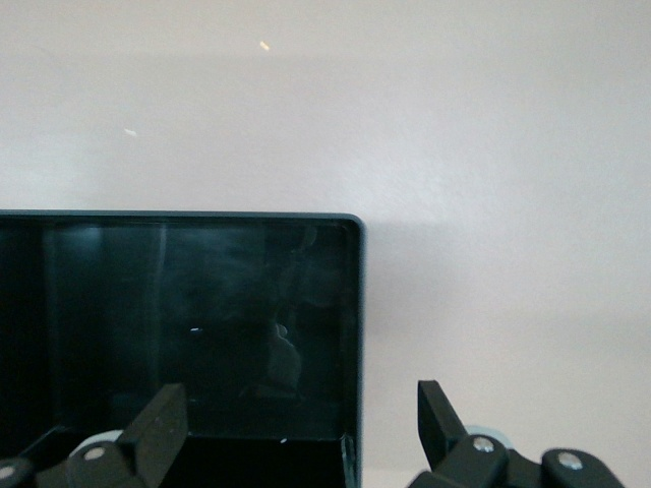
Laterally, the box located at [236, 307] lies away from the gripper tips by 3.0 in left.
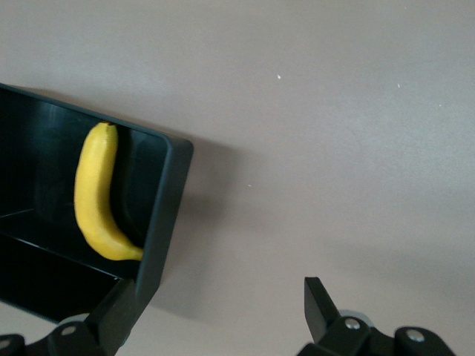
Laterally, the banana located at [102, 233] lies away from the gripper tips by 6.4 in left.
